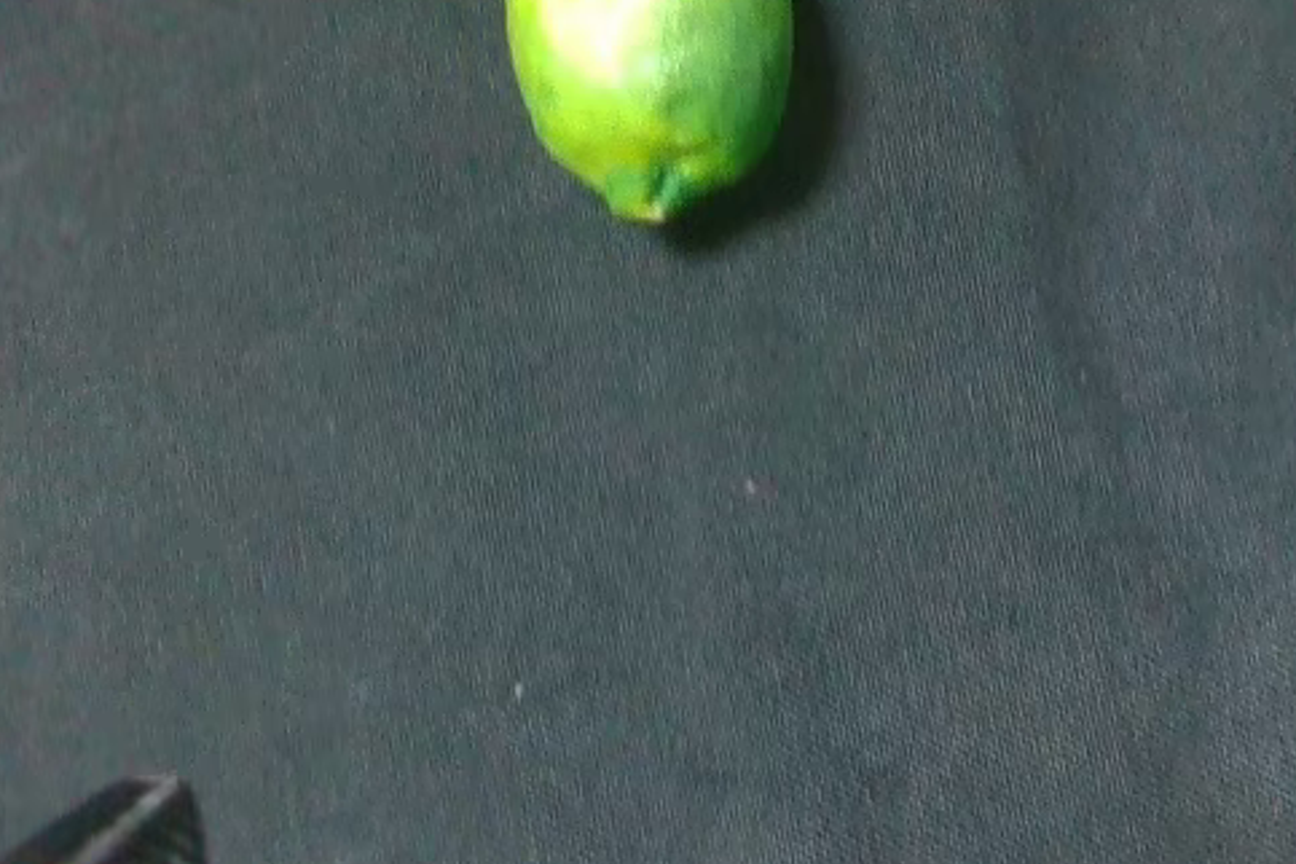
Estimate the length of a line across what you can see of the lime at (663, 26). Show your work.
Real span ≈ 6.1 cm
Opposite edges: (508, 26), (790, 26)
Apparent span = 790 - 508 = 282 px
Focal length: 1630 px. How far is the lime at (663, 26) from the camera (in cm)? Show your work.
Depth = focal length · real span / apparent span = 1630 · 6.1 / 282 = 35.3 cm
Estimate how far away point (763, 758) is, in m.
0.378
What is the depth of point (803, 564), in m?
0.383
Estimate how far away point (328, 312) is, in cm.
39.6
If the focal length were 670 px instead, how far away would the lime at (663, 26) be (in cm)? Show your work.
Depth = focal length · real span / apparent span = 670 · 6.1 / 282 = 14.5 cm
